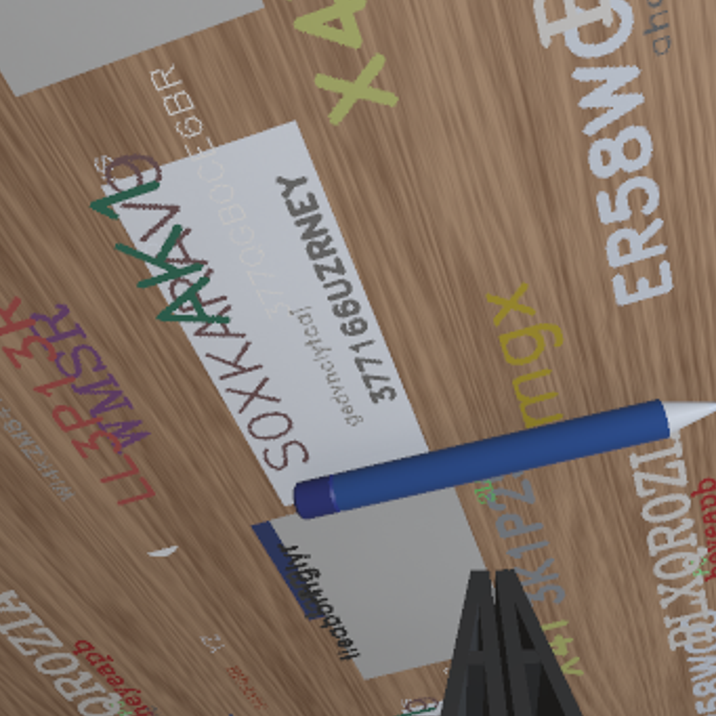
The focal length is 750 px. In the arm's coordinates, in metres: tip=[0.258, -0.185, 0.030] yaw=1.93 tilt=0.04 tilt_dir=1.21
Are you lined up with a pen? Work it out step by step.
Pen: pixel (496, 456)
Where the gripper would land: (458, 363)
Offset right in the image ≈ 0.010 m
Offset up in the image ≈ -0.023 m
Image right, in the arm's axes = (cos(yaw), sin(yaw)) = (cos(1.93), sin(1.93)) = (-0.352, 0.936)
Image up, in the arm's axes = (-sin(yaw), cos(yaw)) = (-0.936, -0.352)
Move = offset right × image right + offset up × image up = 0.010 × (-0.352, 0.936) + (-0.023) × (-0.936, -0.352) = (0.018, 0.017) m
Target = tip + move = (0.258, -0.185) + (0.018, 0.017) = (0.276, -0.168) m
Length of the move = √(0.018² + 0.017²) = 0.025 m
Lined up (within 0.02 m)? 0.025 ≥ 0.02, so no
